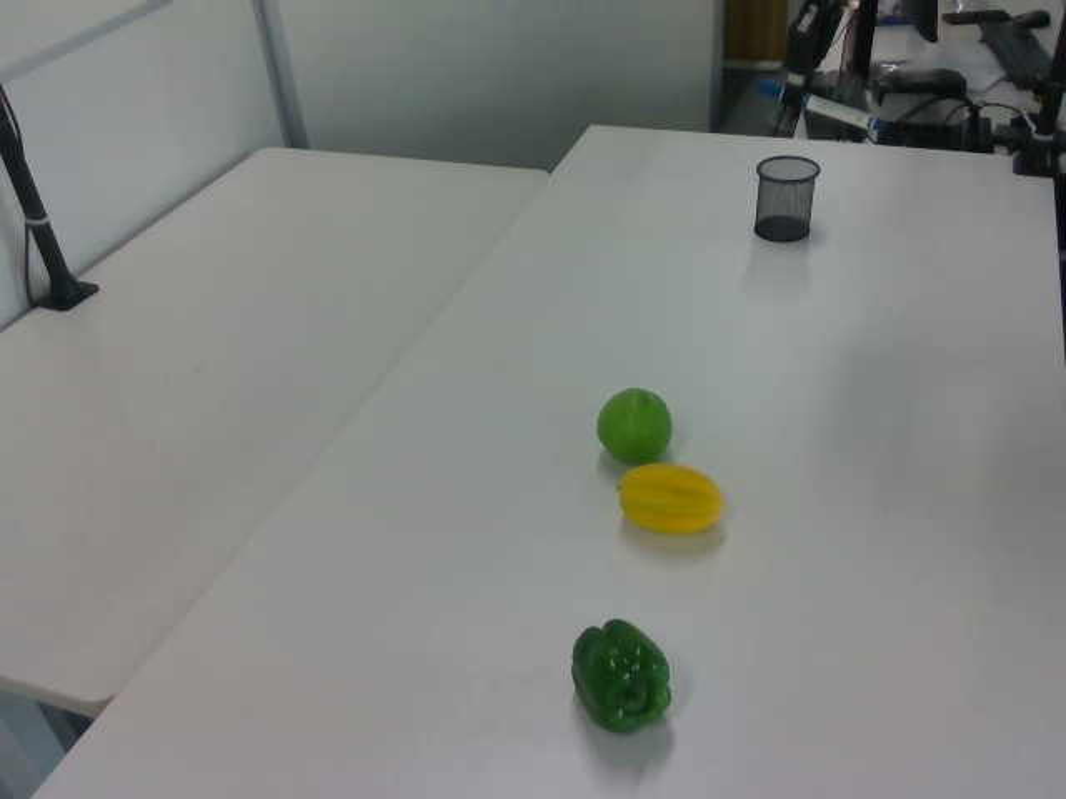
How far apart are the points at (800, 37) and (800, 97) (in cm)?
8.8
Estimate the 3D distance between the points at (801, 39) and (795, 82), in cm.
7.0
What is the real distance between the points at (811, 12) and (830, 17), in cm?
2.7
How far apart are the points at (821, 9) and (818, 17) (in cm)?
0.8
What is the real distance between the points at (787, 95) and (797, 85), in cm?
1.5
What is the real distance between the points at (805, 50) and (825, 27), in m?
0.039
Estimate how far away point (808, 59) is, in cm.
106.5
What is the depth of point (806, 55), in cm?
106.0
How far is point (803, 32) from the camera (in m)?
1.038
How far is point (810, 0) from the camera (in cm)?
104.5
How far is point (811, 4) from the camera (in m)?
1.048
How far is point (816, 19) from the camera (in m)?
1.048
